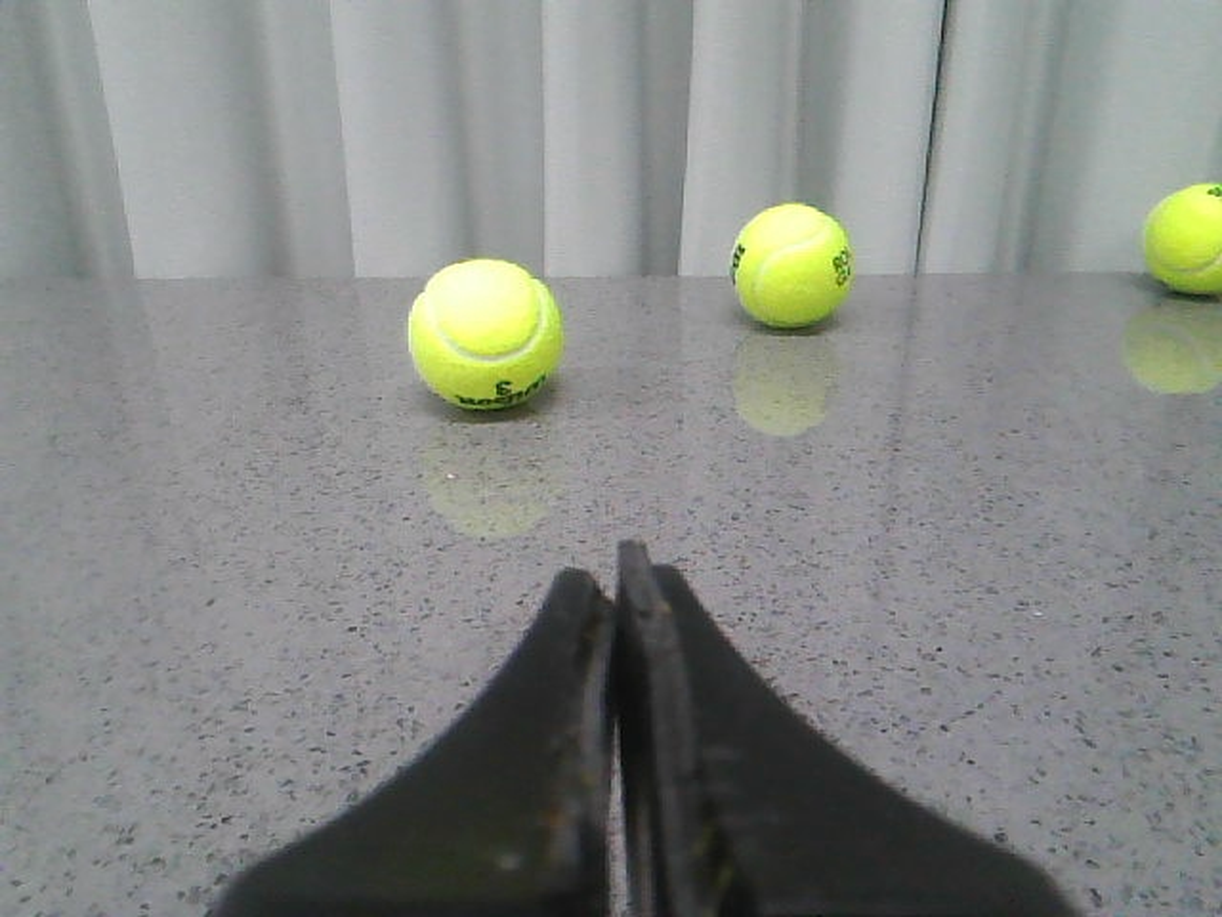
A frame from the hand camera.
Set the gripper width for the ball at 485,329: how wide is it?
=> About 6.9 centimetres.
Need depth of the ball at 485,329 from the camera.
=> About 40.0 centimetres.
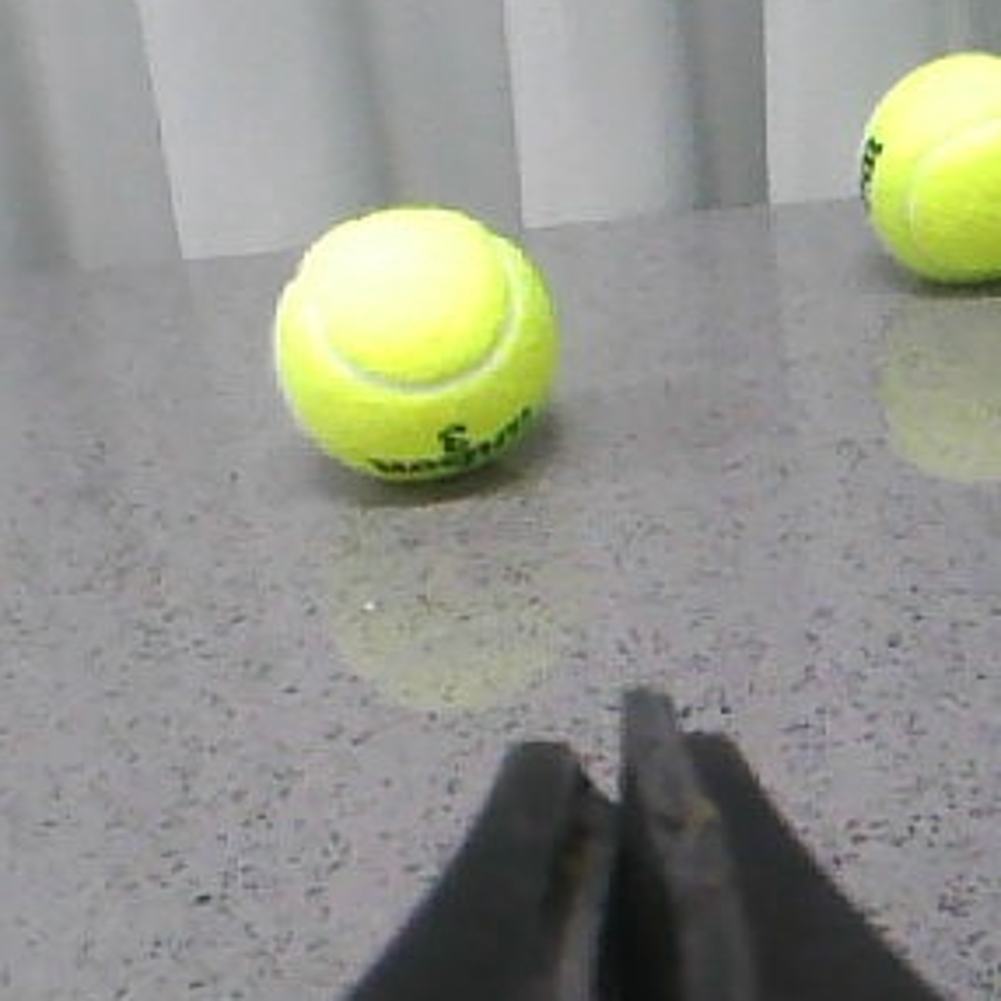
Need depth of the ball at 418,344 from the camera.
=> About 40.0 centimetres.
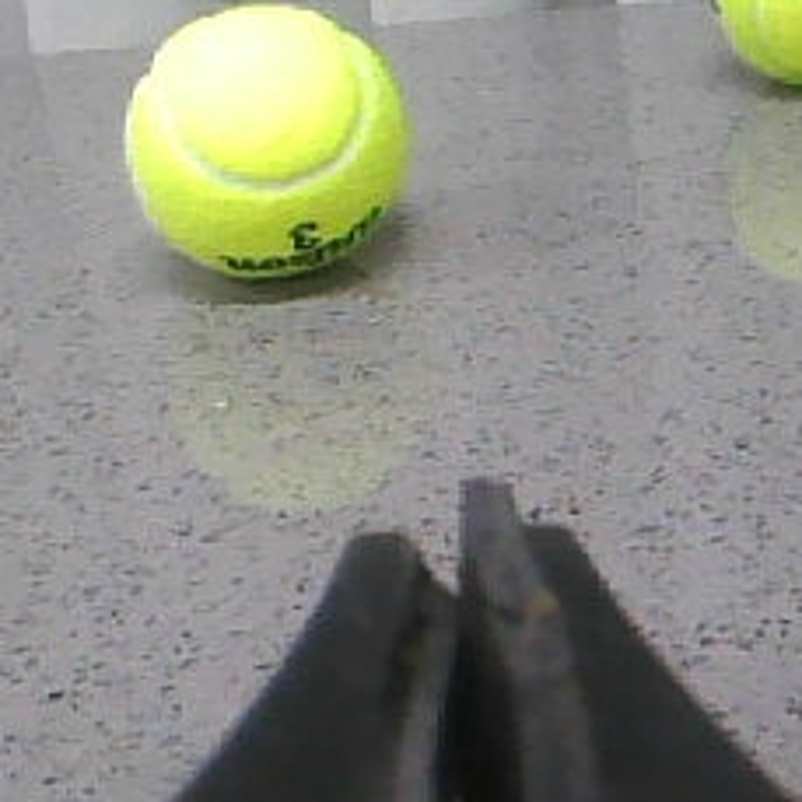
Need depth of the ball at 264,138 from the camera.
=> About 40.3 centimetres.
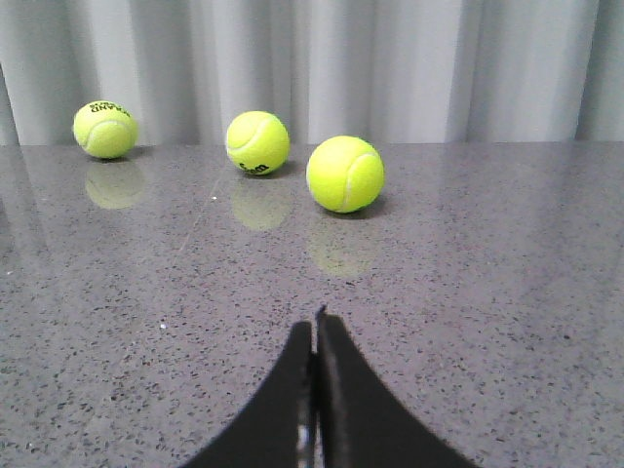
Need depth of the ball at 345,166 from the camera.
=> About 39.5 centimetres.
